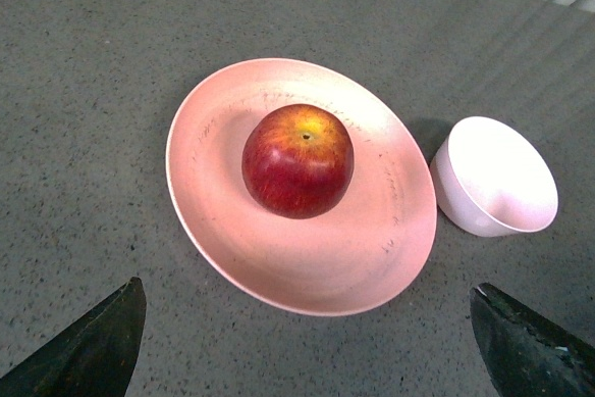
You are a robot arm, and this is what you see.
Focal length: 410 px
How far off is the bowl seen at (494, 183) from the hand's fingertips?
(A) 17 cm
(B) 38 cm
(B) 38 cm
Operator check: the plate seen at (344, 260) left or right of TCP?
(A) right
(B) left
(A) right
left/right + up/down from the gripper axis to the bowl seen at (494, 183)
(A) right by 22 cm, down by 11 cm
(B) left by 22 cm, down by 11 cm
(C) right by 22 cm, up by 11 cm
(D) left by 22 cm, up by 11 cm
(A) right by 22 cm, down by 11 cm
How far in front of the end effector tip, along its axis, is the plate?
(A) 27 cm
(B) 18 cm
(B) 18 cm
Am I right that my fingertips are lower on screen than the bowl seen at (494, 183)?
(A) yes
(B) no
(A) yes
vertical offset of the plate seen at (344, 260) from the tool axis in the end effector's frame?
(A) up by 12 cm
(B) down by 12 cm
(B) down by 12 cm
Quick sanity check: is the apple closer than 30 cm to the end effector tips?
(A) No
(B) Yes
(B) Yes
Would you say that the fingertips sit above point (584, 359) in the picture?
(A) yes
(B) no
(A) yes
